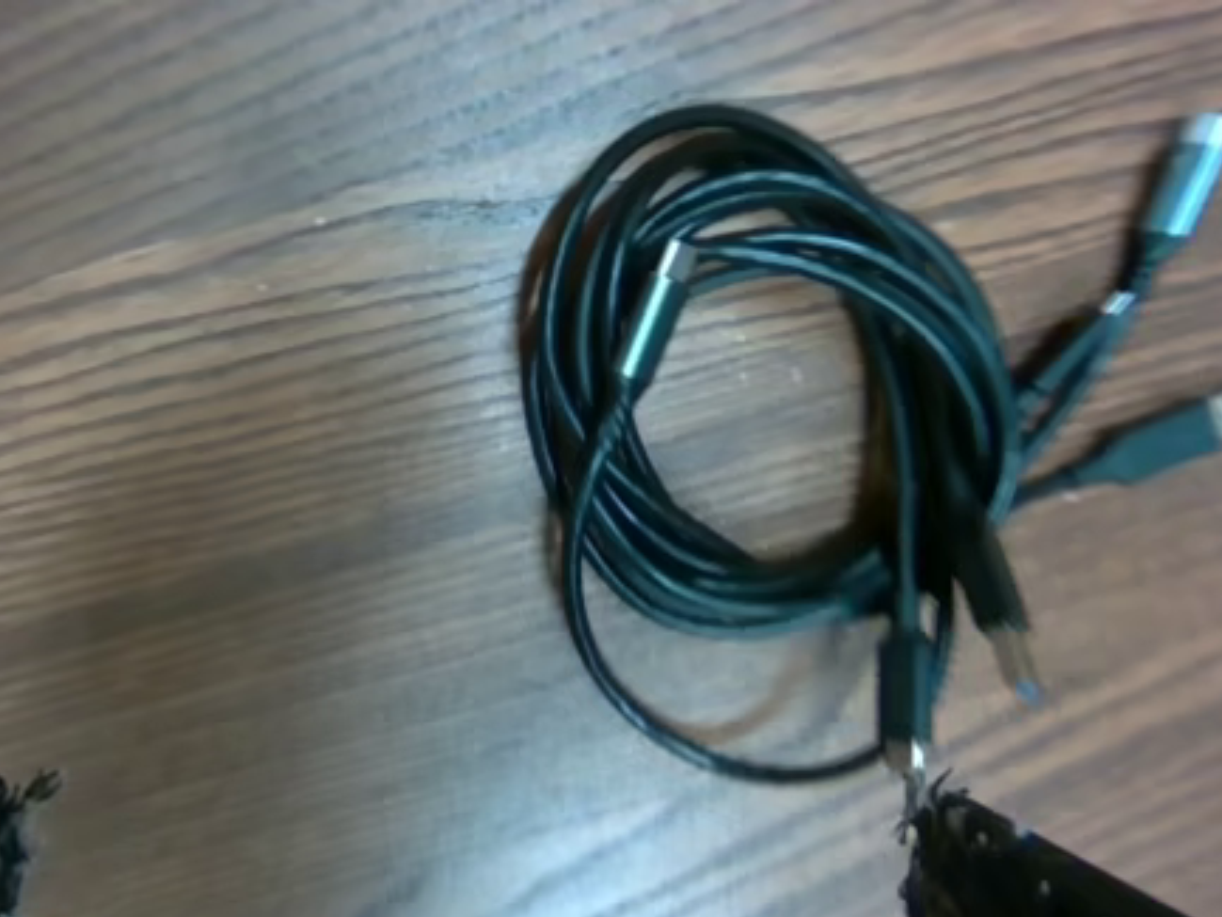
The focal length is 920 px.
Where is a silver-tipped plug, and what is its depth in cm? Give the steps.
Location: (1203, 142)
Endpoints: (1162, 236), (1219, 113)
Span in pixels = √((1219 - 1162)² + (236 - 113)²) = 136 px
Physical span ≈ 3.0 cm
Depth = focal length × physical span / span in pixels = 920 × 3.0 / 136 = 20.3 cm
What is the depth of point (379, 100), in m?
0.200
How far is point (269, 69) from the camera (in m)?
0.198
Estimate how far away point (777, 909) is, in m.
0.244
